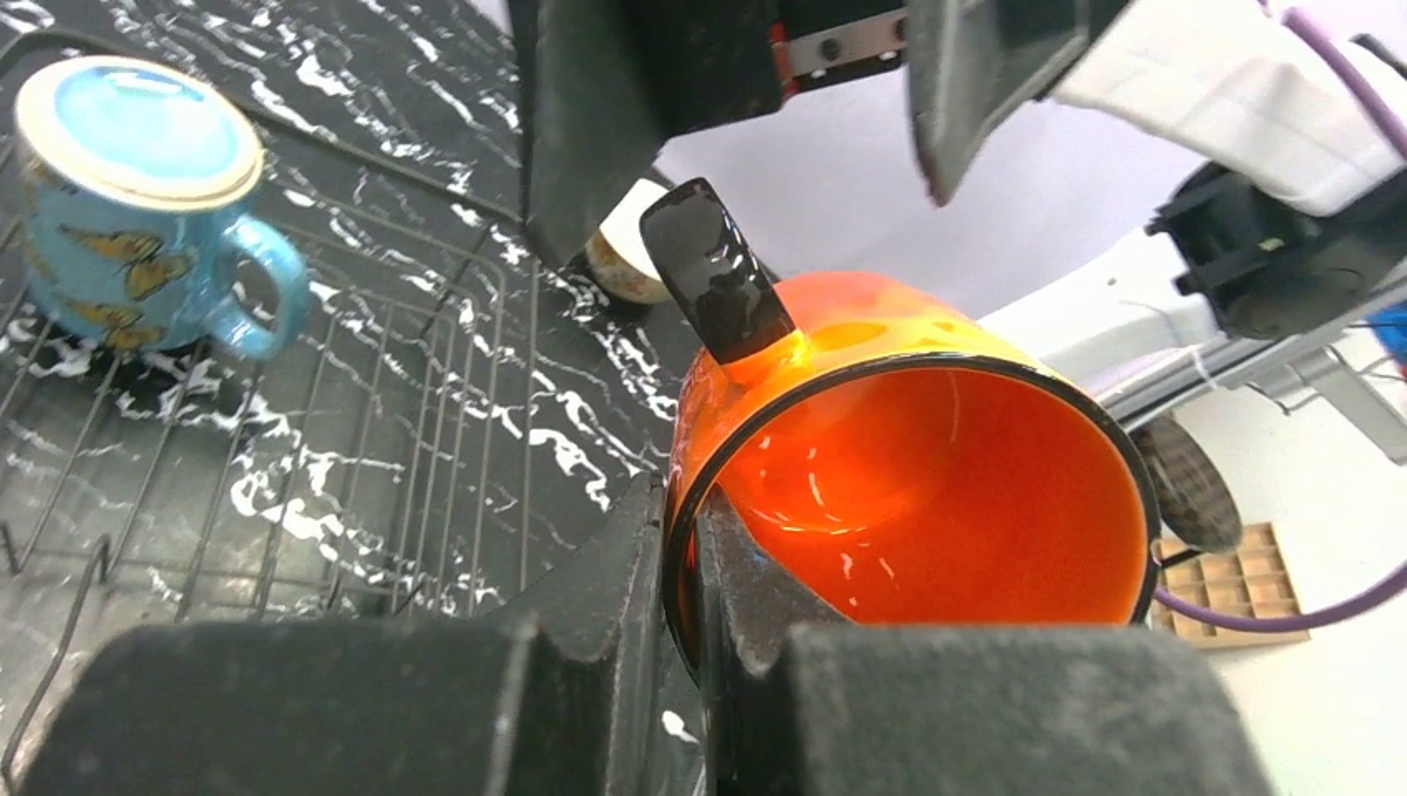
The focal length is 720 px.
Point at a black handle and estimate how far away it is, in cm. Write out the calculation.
Position in the image: (717, 274)
Endpoints: (663, 197), (763, 350)
Apparent size = √((763 - 663)² + (350 - 197)²) = 183 px
Real size ≈ 3.1 cm
Distance = focal length × real size / apparent size = 720 × 3.1 / 183 = 12.2 cm
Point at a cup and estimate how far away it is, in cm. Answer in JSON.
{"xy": [923, 471], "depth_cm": 17.4}
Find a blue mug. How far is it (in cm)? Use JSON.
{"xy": [141, 199], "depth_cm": 28.5}
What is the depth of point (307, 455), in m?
0.41
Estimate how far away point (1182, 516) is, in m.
1.61
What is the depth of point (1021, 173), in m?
0.67
